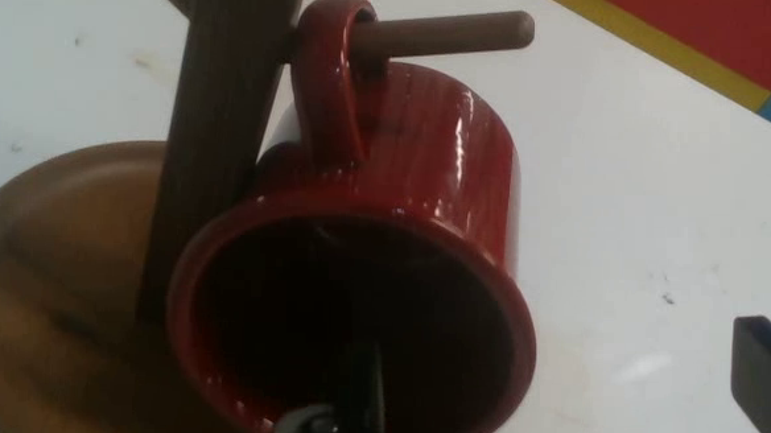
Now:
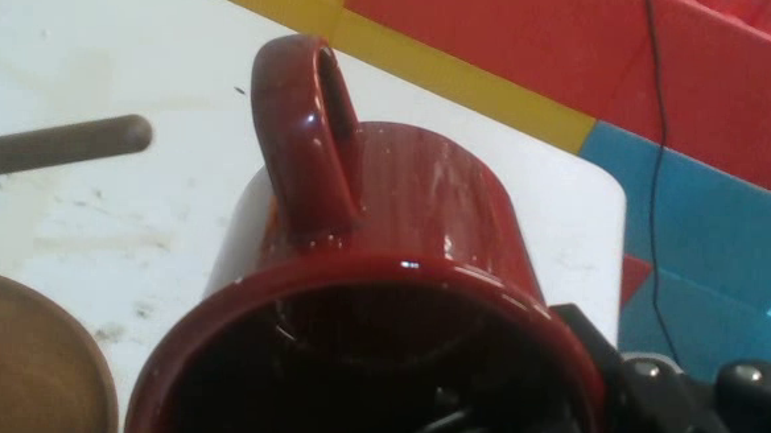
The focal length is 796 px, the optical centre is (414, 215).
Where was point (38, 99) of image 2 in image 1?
hidden
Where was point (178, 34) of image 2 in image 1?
out of view
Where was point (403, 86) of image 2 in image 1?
[601, 34]
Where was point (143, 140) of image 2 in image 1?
[527, 36]
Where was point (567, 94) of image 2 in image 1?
[743, 62]
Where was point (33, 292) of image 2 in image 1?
hidden
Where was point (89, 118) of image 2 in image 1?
hidden
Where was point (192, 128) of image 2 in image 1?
hidden
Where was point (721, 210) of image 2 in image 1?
out of view
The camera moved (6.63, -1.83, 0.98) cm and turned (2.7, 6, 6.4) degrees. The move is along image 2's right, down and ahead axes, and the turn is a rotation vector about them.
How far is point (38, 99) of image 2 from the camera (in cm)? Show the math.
In image 1: hidden, so can't triangulate
Estimated depth: about 43.7 cm
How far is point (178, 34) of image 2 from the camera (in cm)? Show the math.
In image 1: out of view, so can't triangulate
Estimated depth: about 52.5 cm
